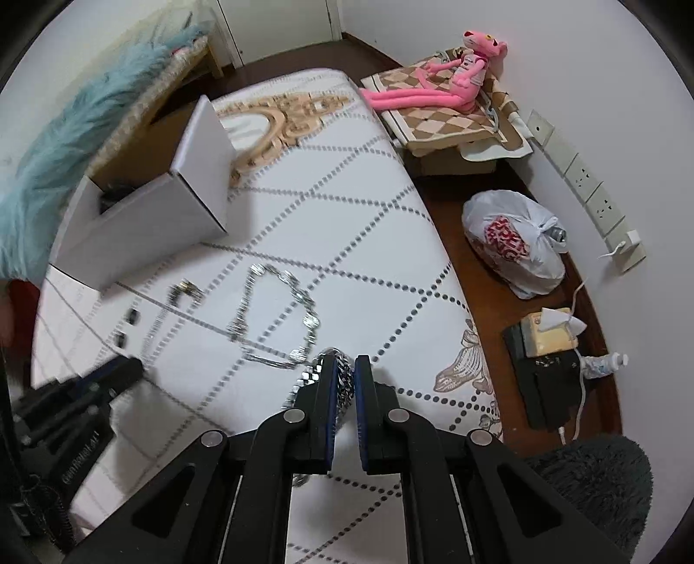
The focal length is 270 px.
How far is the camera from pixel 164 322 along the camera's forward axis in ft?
0.546

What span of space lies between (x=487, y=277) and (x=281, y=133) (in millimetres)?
576

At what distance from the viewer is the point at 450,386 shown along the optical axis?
129 mm

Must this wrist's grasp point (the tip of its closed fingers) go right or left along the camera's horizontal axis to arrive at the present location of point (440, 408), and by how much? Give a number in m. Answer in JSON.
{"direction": "right", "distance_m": 0.049}

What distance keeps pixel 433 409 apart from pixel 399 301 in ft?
0.209

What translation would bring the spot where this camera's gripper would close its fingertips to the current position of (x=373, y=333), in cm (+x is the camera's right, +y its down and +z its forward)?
(1.4, -1.5, 1.7)

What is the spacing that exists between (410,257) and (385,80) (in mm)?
815

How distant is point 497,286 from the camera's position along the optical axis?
1.944ft

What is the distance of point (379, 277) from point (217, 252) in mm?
120

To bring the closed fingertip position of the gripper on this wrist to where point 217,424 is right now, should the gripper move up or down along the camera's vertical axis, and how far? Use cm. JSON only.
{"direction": "down", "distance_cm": 4.2}

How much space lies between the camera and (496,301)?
58.0 cm

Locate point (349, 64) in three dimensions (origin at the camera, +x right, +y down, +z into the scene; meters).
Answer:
(0.028, -1.411, 1.189)

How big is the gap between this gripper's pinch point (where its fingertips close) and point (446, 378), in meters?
0.054

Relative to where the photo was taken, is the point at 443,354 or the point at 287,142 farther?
the point at 287,142

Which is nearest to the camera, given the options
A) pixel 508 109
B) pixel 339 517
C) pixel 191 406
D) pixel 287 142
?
pixel 339 517

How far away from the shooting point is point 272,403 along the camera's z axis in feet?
0.453

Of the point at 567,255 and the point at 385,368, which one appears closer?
the point at 385,368

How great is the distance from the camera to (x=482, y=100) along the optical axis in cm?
53.0

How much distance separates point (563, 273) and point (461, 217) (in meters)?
0.314

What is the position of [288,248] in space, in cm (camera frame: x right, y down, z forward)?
(-3.8, -3.1, 17.4)

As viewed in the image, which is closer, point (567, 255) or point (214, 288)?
point (214, 288)

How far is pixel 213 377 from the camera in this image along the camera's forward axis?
0.484ft

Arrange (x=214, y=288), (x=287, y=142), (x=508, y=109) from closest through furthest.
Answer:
(x=214, y=288) < (x=287, y=142) < (x=508, y=109)

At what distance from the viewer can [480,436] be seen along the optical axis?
0.067 metres

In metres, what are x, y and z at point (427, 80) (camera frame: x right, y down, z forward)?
(0.251, -0.657, 0.598)

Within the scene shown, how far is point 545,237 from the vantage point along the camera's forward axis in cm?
44.4

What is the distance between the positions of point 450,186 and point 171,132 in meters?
0.745
